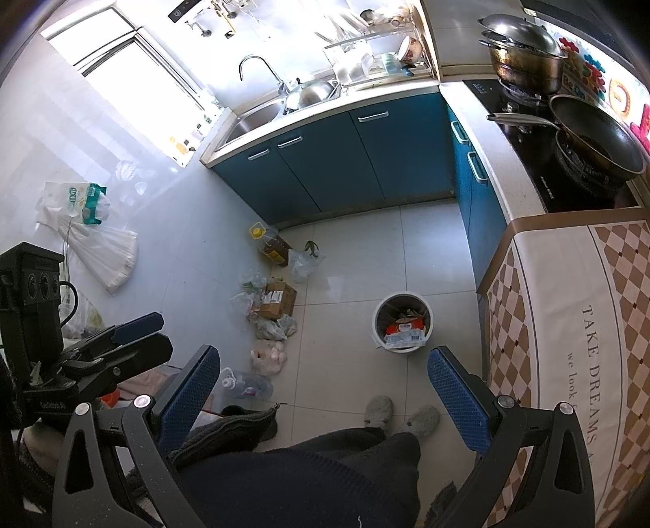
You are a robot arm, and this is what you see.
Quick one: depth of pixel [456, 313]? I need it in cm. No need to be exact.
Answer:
I'd estimate 103 cm.
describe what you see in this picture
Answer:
a small kitchen with blue cabinets, a sink, pots on a stove, a trash bin and some bottles and bags on the tiled floor, seen from above with two gripper arms and a person's legs at the bottom.
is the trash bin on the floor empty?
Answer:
no, there's some trash in it.
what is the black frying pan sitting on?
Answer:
the frying pan is on the black stove.
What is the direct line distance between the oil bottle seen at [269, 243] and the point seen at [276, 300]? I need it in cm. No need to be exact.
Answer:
~36 cm
